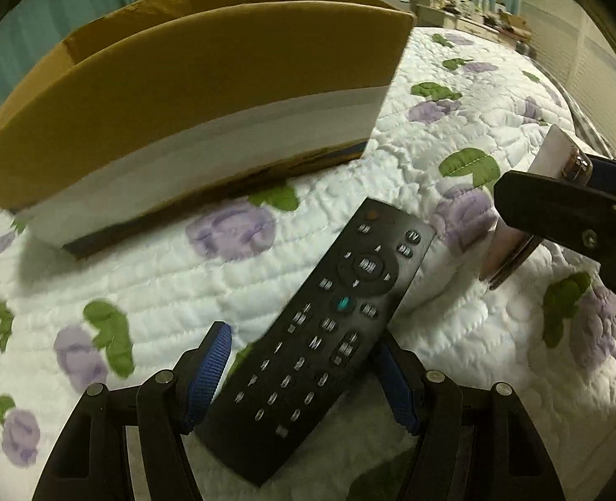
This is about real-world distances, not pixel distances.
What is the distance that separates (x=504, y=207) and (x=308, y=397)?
9.9 centimetres

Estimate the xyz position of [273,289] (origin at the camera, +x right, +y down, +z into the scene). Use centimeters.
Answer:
(-1.5, 1.8, 11.4)

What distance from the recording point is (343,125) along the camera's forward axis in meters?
0.120

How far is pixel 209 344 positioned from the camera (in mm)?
89

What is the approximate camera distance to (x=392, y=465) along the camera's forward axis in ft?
0.229

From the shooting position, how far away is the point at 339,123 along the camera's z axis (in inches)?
4.62

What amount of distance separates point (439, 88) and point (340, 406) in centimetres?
24.6

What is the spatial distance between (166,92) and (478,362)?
0.159 metres

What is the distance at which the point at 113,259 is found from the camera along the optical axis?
0.114 meters

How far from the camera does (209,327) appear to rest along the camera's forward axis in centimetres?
10.7

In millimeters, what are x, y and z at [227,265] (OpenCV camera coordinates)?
(-38, 7, 117)

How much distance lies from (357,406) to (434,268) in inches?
2.89

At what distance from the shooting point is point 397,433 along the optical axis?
0.079 meters

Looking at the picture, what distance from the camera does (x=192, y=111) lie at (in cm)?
7.6

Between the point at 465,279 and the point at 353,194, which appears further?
the point at 353,194

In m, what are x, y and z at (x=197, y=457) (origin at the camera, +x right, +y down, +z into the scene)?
(-0.049, 0.093, 0.079)

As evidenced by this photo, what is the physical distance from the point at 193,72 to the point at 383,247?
0.104 meters

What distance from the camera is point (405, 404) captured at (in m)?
0.068

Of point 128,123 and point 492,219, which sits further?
point 492,219

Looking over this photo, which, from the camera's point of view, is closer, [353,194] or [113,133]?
[113,133]

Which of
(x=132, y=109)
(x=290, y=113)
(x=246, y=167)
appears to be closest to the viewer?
(x=132, y=109)

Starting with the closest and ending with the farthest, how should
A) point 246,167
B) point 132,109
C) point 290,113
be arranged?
point 132,109, point 290,113, point 246,167
